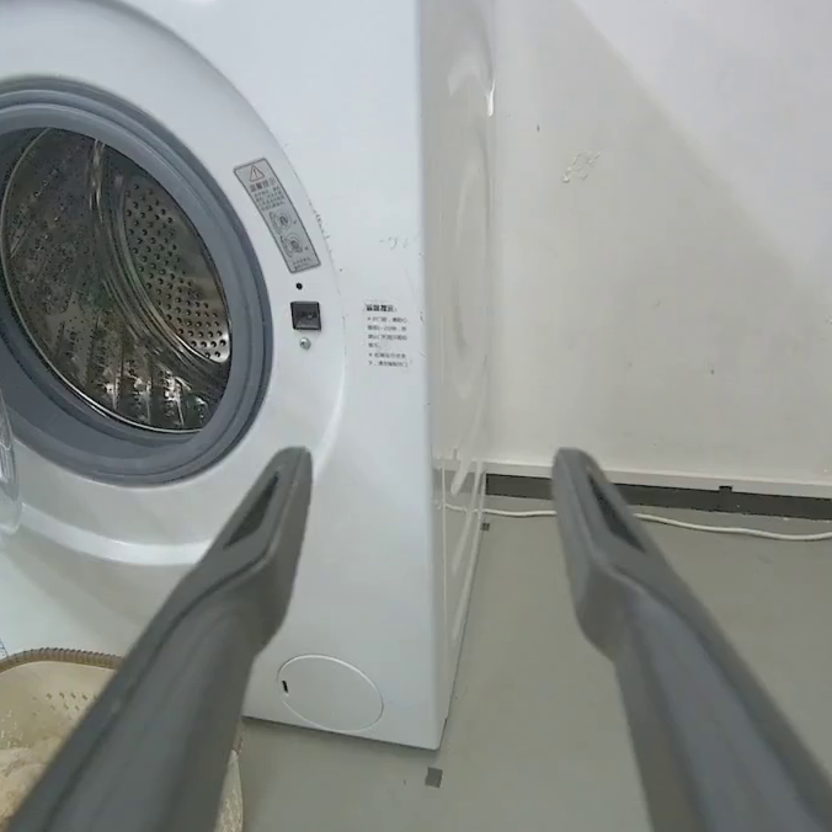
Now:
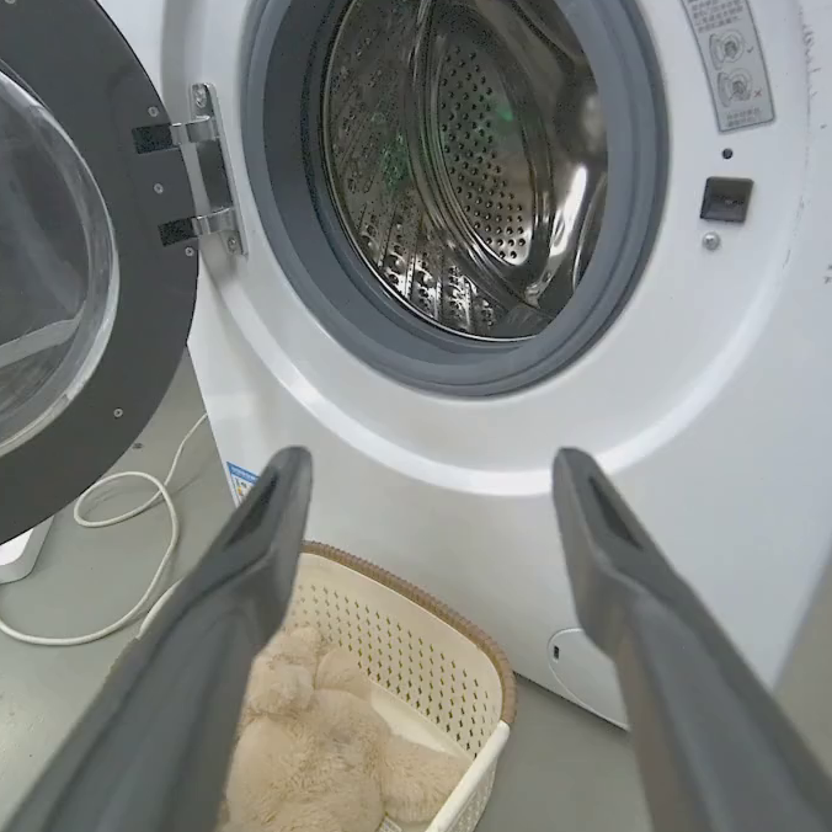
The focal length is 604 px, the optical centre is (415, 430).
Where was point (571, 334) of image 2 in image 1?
[231, 418]
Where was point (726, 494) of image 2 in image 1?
[361, 516]
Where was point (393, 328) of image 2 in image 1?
[96, 434]
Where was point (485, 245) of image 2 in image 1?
[191, 348]
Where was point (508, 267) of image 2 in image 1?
[214, 365]
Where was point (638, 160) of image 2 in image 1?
[245, 293]
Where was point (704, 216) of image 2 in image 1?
[296, 327]
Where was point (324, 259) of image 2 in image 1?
[18, 379]
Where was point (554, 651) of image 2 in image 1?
[283, 686]
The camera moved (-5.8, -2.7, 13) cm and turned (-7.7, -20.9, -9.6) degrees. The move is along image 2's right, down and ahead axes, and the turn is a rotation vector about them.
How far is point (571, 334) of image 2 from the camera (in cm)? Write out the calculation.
In image 1: (231, 418)
Lens distortion: small
Without the rotation = (231, 418) rotated by (7.7, 20.9, 9.6) degrees = (466, 326)
Disparity in x = 466 - 571 = -105 px
Pixels from centre = 466 - 415 = 51 px
Depth = (focal length · move right - pixels from centre · move ahead) / disparity = (604 · (-5.8) - 51 · 13) / (-105) = (-3503.2 - 663) / (-105) = -4166.2 / (-105) = 39.7 cm
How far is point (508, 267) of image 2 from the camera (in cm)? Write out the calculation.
In image 1: (214, 365)
Lens distortion: small
Without the rotation = (214, 365) rotated by (7.7, 20.9, 9.6) degrees = (458, 272)
Disparity in x = 458 - 508 = -50 px
Pixels from centre = 458 - 415 = 43 px
Depth = (focal length · move right - pixels from centre · move ahead) / disparity = (604 · (-5.8) - 43 · 13) / (-50) = (-3503.2 - 559) / (-50) = -4062.2 / (-50) = 81.2 cm
